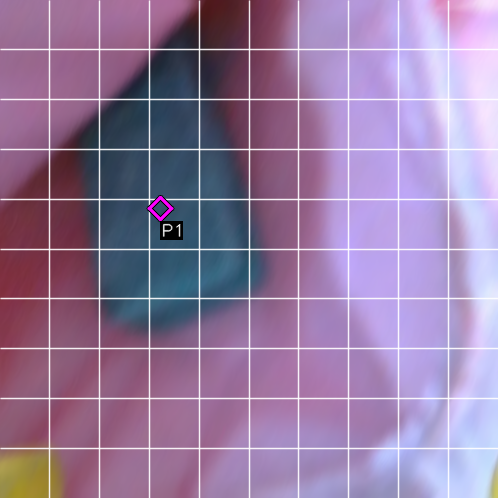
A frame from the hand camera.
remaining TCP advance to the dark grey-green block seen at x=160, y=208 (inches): 6
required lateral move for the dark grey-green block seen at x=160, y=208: left
